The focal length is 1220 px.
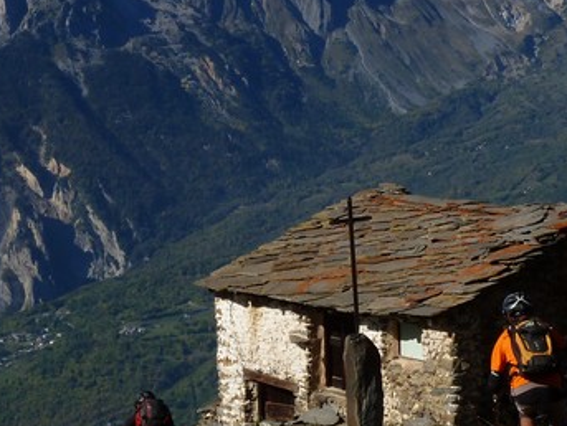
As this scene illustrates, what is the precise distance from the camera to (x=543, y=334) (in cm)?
1288

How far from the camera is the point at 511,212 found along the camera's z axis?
27.8m

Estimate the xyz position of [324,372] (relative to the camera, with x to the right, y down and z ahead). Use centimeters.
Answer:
(88, 343, 2614)

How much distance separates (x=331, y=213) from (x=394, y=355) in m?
8.45

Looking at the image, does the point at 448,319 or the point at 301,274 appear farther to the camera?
the point at 301,274

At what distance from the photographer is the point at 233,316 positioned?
28545 mm

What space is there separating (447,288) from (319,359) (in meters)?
4.24

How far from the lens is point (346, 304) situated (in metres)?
24.2

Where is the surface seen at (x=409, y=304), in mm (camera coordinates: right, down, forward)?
(2353, 1726, 22882)

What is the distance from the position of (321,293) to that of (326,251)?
343 cm

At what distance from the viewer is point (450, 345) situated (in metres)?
22.7

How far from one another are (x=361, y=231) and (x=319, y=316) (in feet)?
12.7

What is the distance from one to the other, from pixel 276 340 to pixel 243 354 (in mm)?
1418

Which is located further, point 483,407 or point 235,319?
point 235,319

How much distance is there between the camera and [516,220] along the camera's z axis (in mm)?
26355

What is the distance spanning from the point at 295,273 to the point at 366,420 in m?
10.3

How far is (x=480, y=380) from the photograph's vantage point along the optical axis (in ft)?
75.4

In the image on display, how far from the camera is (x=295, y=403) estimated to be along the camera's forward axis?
26.8 meters

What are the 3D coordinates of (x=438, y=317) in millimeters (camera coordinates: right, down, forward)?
(2889, 1959, 22715)

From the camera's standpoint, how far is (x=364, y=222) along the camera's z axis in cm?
3009

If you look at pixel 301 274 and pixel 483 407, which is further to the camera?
pixel 301 274
